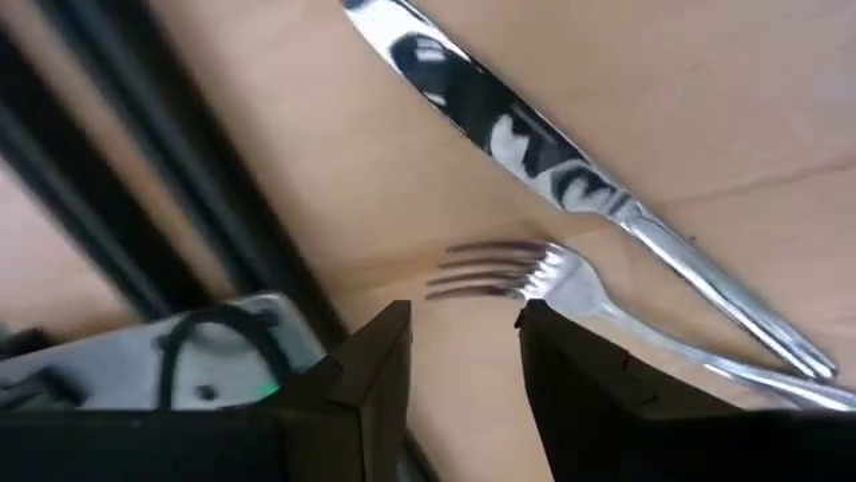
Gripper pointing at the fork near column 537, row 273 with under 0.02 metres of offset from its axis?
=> Nope.
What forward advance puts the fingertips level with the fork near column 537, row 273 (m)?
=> Roughly 0.053 metres.
